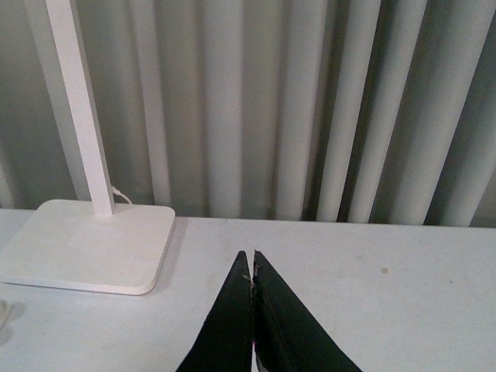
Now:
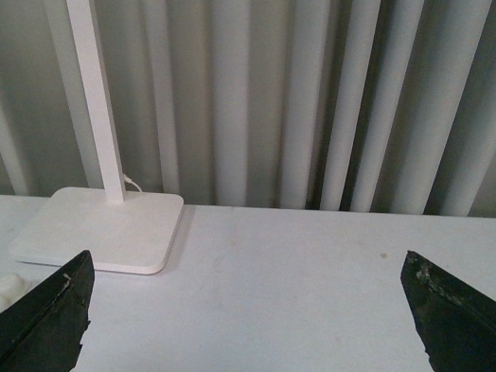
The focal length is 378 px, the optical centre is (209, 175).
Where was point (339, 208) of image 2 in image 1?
[337, 219]
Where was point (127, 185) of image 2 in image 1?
[115, 196]
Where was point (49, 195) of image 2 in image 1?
[35, 208]
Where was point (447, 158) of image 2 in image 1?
[448, 166]
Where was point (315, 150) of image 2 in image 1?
[312, 158]
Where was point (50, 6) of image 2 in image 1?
[31, 9]
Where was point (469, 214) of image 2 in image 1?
[470, 224]
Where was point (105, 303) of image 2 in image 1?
[92, 327]
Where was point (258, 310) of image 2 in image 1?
hidden
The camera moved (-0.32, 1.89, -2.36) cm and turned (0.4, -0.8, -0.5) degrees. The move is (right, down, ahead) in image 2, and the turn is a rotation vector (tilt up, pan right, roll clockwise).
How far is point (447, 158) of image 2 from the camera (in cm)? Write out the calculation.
In image 1: (448, 166)
Lens distortion: small
Corrected for the turn = (448, 166) rotated by (-0.4, 0.8, 0.5) degrees = (455, 171)
Disparity in y = 171 - 158 = 13 px
Pixels from centre = 171 - 175 = -4 px
Depth = (focal length * move down - pixels from centre * move ahead) / disparity = (378 * 1.89 - (-4) * (-2.36)) / 13 = (714.42 - 9.44) / 13 = 704.98 / 13 = 54.2 cm
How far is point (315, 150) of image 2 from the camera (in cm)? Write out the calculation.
In image 1: (312, 158)
Lens distortion: small
Corrected for the turn = (312, 158) rotated by (-0.4, 0.8, 0.5) degrees = (318, 162)
Disparity in y = 162 - 150 = 12 px
Pixels from centre = 162 - 175 = -13 px
Depth = (focal length * move down - pixels from centre * move ahead) / disparity = (378 * 1.89 - (-13) * (-2.36)) / 12 = (714.42 - 30.68) / 12 = 683.74 / 12 = 57.0 cm
